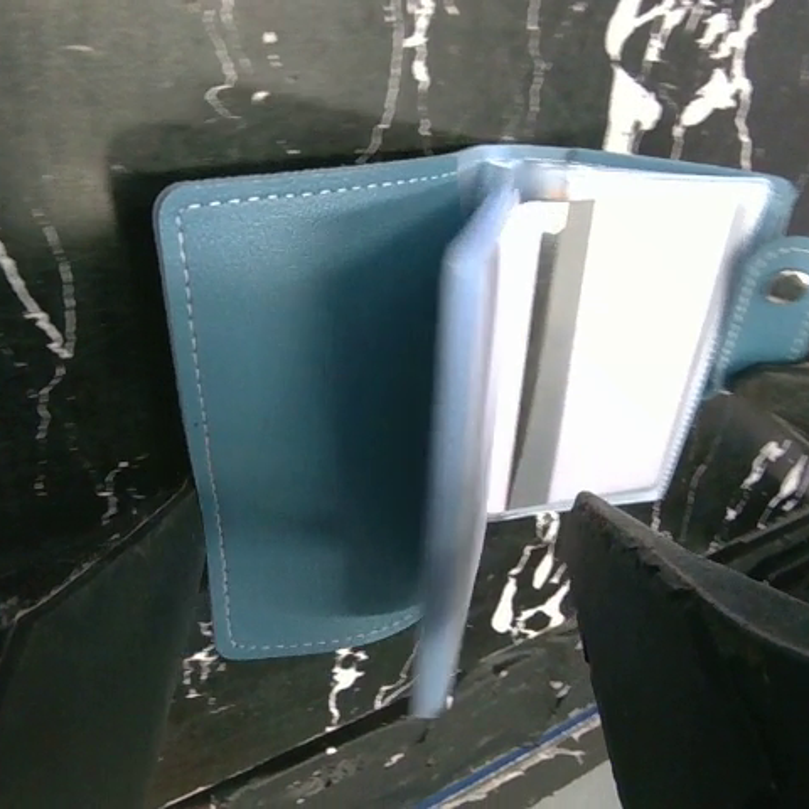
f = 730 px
Align with the pale blue inner leaf at (x=459, y=455): left or right? Answer: Right
